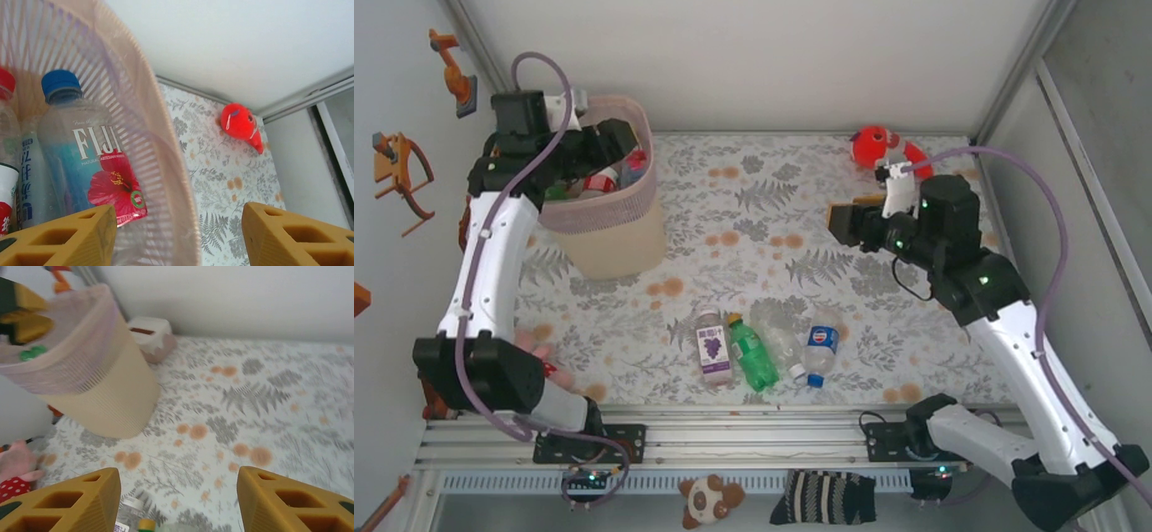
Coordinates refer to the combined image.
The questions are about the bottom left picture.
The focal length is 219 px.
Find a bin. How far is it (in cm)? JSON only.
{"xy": [99, 377], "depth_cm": 42.0}
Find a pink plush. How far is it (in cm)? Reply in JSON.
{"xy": [16, 465], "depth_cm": 57.2}
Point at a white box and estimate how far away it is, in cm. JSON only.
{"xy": [148, 335], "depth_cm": 69.5}
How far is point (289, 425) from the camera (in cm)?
43.9
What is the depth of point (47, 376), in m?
0.373
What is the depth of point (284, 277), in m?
0.509
